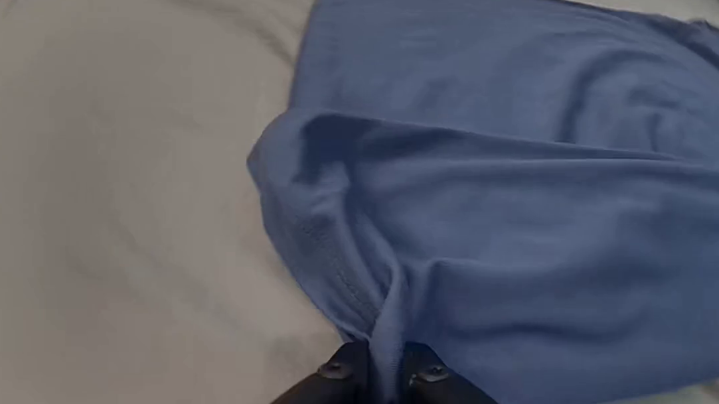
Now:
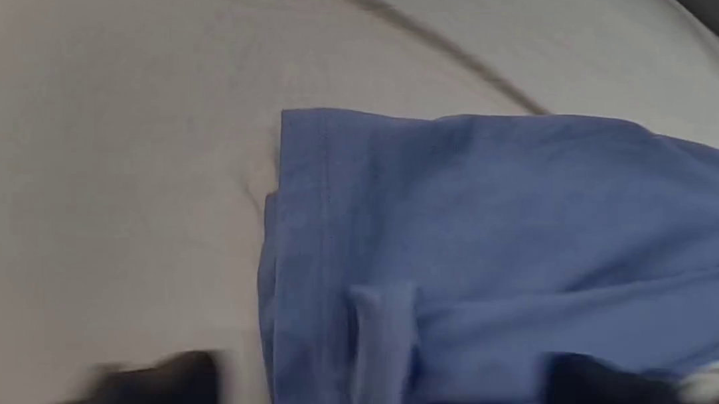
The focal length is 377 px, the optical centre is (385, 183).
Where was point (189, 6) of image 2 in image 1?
[125, 136]
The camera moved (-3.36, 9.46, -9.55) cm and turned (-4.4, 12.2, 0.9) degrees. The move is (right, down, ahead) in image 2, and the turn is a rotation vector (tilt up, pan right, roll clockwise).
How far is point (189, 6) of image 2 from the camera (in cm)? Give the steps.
In image 1: (125, 136)
Lens distortion: too large to triangulate
Depth by eye: about 23.5 cm
